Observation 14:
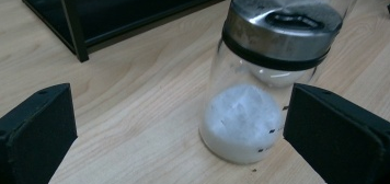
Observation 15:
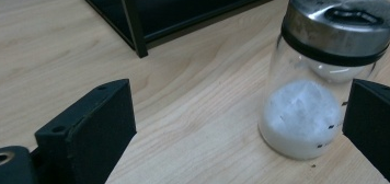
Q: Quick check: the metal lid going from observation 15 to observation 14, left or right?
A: Left.
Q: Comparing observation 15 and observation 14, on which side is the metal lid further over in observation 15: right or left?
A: Right.
